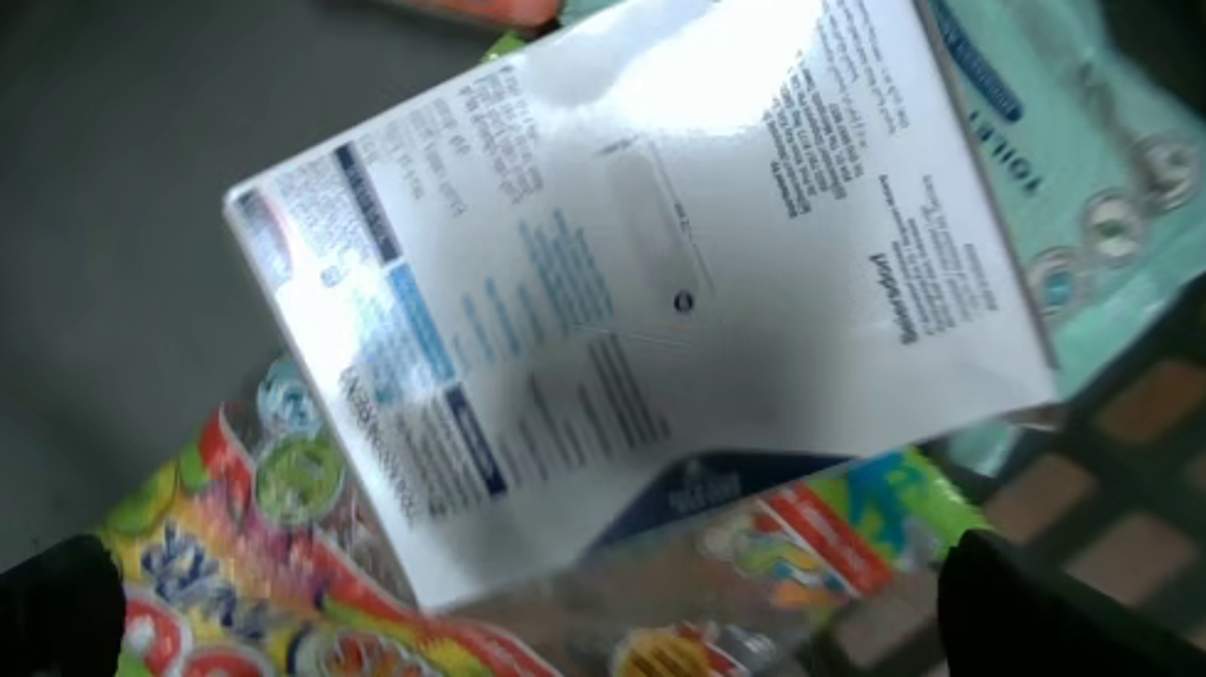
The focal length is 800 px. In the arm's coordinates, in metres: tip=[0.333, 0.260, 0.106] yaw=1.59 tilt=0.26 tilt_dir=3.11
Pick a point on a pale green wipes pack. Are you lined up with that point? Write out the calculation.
Pale green wipes pack: pixel (1133, 193)
Spot straight below the gripper: (529, 460)
Gap right in the picture ~ 0.115 m
Gap up in the picture ~ 0.042 m
Picture right, in the arm's axes = (cos(yaw), sin(yaw)) = (cos(1.59), sin(1.59)) = (-0.019, 1.000)
Picture up, in the arm's axes = (-sin(yaw), cos(yaw)) = (-1.000, -0.019)
Move = gap right * picture right + gap up * picture up = 0.115 * (-0.019, 1.000) + 0.042 * (-1.000, -0.019) = (-0.044, 0.114) m
Goal = tip + move = (0.333, 0.260) + (-0.044, 0.114) = (0.289, 0.374) m
Distance to move = sqrt((-0.044)**2 + 0.114**2) = 0.122 m
Lined up (within 0.02 m)? 0.122 >= 0.02, so no
